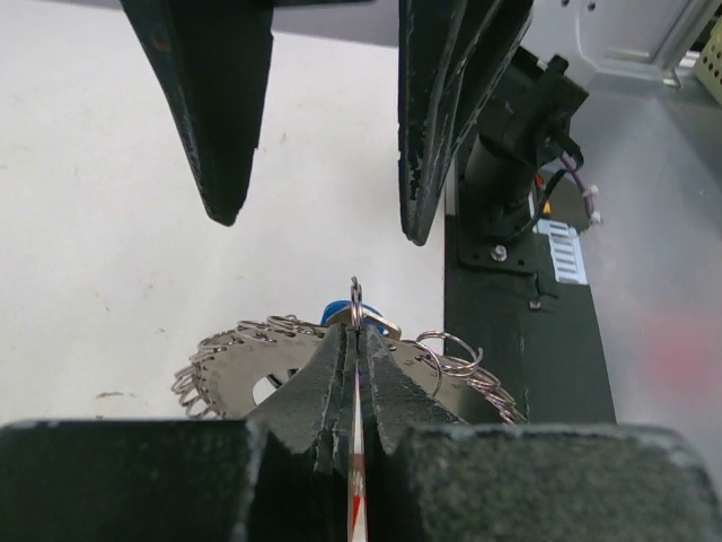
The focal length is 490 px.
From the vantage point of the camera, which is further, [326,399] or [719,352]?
[719,352]

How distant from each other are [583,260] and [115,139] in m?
0.460

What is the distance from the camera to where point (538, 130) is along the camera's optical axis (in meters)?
0.368

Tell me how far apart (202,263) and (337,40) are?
358 millimetres

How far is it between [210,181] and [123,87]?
1.522 ft

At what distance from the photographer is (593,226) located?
469 millimetres

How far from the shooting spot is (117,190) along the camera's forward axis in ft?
1.454

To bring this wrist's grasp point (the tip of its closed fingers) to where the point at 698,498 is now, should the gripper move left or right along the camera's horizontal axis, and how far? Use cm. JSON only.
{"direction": "right", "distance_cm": 2.3}

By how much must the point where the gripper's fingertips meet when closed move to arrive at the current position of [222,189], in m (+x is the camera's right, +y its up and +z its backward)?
(-0.042, 0.045, -0.003)

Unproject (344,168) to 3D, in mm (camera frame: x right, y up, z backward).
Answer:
(-16, 100, -483)

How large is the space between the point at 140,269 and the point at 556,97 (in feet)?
1.140

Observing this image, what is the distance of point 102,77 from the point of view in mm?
531

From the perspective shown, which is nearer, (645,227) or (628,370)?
(628,370)

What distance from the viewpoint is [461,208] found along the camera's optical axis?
1.473 feet

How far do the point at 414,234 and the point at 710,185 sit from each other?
52.9 centimetres

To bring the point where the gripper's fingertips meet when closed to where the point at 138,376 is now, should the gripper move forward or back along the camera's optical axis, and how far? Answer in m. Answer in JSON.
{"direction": "forward", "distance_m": 0.197}

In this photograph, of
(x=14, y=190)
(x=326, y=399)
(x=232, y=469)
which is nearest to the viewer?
(x=232, y=469)

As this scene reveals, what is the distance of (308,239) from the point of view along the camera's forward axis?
1.408 feet

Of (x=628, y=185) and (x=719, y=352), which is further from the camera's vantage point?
(x=628, y=185)

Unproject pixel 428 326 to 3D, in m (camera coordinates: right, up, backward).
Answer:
(0.053, -0.044, -0.389)

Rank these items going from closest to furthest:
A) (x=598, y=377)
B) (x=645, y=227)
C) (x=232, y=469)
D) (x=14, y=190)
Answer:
(x=232, y=469), (x=598, y=377), (x=14, y=190), (x=645, y=227)

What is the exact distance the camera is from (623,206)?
48.9cm

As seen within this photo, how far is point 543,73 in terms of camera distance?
35.0 cm

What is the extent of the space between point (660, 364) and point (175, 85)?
406 mm

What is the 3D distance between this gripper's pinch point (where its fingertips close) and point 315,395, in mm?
60

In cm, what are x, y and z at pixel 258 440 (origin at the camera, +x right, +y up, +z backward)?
(-0.7, -1.2, -3.4)

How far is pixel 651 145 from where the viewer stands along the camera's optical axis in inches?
21.65
